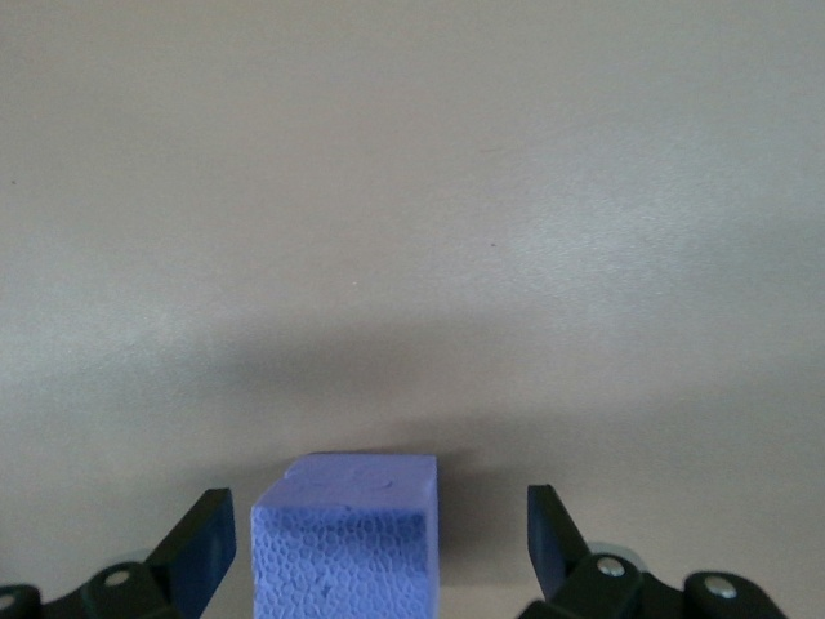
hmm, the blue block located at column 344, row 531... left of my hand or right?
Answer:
left
